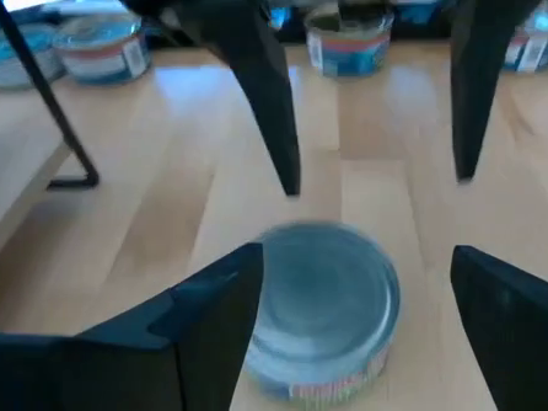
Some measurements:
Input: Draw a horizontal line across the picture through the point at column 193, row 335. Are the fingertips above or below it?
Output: above
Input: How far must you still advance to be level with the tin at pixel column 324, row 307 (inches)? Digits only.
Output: 1.9
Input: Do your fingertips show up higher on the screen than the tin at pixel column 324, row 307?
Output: yes
